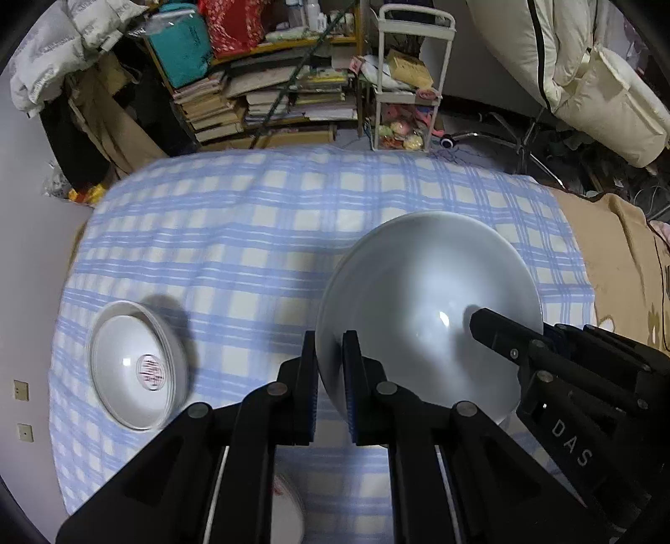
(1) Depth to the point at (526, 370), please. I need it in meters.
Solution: Roughly 0.076 meters.
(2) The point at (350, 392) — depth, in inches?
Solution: About 3.1 inches.
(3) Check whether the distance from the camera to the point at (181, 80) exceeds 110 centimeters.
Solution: No
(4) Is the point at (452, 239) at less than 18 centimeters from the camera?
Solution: Yes
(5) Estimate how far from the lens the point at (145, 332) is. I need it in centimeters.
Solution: Roughly 22.4 centimeters from the viewpoint.
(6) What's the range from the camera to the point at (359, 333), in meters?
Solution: Estimated at 0.136 meters.
